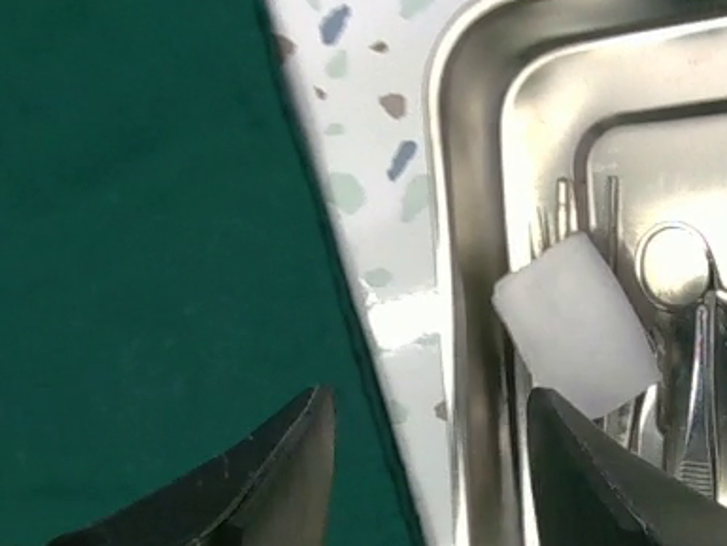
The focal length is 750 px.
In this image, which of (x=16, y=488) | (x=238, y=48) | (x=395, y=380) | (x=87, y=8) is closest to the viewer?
(x=395, y=380)

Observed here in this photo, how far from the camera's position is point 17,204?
1.215 ft

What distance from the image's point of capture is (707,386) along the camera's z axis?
0.22 metres

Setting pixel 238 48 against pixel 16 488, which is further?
pixel 16 488

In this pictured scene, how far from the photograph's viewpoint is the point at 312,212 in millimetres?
287

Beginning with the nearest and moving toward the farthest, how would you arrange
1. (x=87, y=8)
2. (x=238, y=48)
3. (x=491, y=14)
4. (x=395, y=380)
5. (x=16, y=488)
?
(x=491, y=14), (x=395, y=380), (x=238, y=48), (x=87, y=8), (x=16, y=488)

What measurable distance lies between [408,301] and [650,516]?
0.20 m

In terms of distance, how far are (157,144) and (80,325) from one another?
0.10 metres

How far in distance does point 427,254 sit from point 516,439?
2.86 inches

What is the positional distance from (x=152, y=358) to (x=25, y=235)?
3.69 inches

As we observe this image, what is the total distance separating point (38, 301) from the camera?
368mm

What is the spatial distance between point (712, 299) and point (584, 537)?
154mm

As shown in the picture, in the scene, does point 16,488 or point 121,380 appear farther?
point 16,488

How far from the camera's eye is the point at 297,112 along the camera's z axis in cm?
29.3

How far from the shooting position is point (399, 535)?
0.909 ft

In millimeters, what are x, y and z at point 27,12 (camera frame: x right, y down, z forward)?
(-151, -118, 358)

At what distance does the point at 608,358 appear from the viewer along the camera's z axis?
206 mm

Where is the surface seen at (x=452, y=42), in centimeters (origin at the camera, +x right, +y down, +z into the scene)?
(2.6, -6.5, 21.3)

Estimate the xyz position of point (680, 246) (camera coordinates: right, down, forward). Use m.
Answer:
(0.099, -0.008, 0.223)

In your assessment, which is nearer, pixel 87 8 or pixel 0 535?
pixel 87 8

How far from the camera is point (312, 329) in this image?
0.29m

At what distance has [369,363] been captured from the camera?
0.918 ft

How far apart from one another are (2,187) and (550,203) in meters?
0.27
